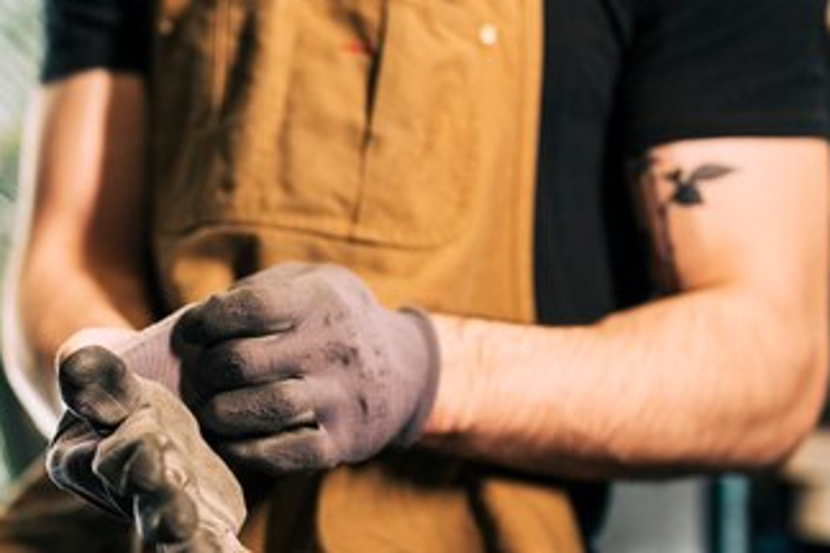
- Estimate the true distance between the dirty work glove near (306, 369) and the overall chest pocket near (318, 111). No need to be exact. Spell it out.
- Twenty-two centimetres.
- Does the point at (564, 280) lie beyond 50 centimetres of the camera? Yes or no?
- Yes.
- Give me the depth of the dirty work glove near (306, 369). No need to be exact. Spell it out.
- One hundred one centimetres.
